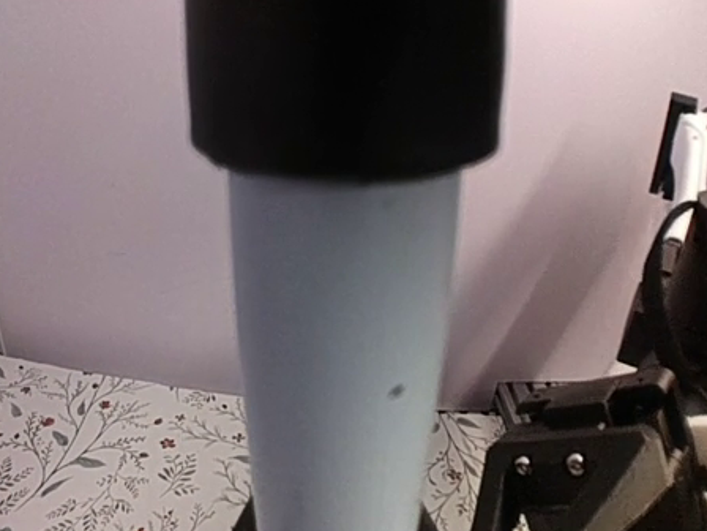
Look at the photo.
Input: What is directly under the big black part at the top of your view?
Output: A smooth, pale bluish-white section.
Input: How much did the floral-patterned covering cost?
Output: I can't tell its price from the photo.
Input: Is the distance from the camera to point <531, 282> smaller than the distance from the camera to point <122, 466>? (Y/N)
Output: N
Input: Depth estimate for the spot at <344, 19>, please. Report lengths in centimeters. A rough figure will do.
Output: 4 centimeters
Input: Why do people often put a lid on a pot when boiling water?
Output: A lid traps heat, so the water boils faster.
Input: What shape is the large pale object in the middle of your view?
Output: It is roughly cylindrical, narrowing slightly toward the bottom.
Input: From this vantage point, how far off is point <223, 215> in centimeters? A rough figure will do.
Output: 60 centimeters
